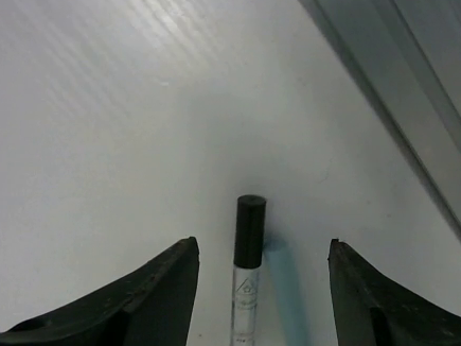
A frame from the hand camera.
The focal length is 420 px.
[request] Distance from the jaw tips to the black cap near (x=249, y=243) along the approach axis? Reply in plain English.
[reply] I'd say 0.028 m.
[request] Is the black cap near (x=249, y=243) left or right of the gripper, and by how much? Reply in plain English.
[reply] About 0.009 m left, I think.
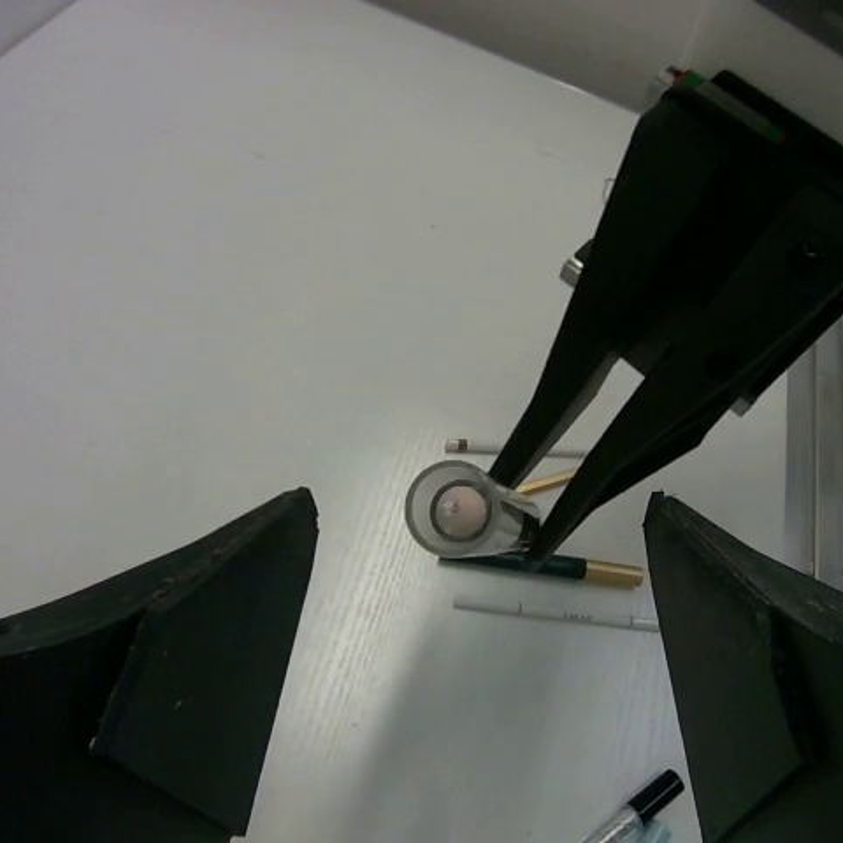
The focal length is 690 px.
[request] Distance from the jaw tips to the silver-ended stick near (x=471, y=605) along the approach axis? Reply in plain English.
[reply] I'd say 0.102 m.
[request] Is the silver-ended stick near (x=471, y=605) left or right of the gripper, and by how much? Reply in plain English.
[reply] About 0.016 m left, I think.
